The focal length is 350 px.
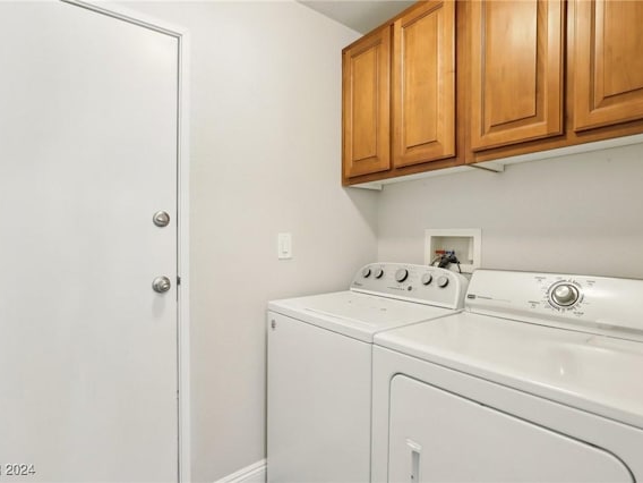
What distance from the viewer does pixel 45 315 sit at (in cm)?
122

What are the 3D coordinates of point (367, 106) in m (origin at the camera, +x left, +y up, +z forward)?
(-0.23, 0.68, 1.78)

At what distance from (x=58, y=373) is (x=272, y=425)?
86 centimetres

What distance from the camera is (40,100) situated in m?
1.20

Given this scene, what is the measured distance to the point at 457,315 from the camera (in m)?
1.38

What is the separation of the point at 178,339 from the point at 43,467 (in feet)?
1.84

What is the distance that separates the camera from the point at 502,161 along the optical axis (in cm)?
142

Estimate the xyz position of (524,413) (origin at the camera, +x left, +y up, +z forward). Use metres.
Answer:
(-0.45, -0.38, 0.76)

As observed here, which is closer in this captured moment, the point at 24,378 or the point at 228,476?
the point at 24,378

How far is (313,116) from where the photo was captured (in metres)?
1.83

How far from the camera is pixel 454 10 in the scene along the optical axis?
1.35m

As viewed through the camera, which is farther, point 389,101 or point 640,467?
point 389,101

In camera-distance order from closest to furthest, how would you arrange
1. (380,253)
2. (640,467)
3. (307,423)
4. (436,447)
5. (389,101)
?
1. (640,467)
2. (436,447)
3. (307,423)
4. (389,101)
5. (380,253)

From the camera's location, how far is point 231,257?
1581 mm

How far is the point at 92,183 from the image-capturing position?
1288 mm

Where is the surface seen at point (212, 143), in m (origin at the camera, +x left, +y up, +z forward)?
(0.46, 0.42, 1.52)

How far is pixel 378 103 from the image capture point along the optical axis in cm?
171

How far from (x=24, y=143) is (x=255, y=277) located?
37.2 inches

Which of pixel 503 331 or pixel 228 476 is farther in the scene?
pixel 228 476

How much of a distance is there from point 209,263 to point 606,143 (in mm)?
1522

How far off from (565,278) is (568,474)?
2.39ft

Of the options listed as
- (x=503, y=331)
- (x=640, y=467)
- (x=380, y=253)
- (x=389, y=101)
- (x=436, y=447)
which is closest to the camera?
(x=640, y=467)

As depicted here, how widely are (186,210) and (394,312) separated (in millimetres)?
939
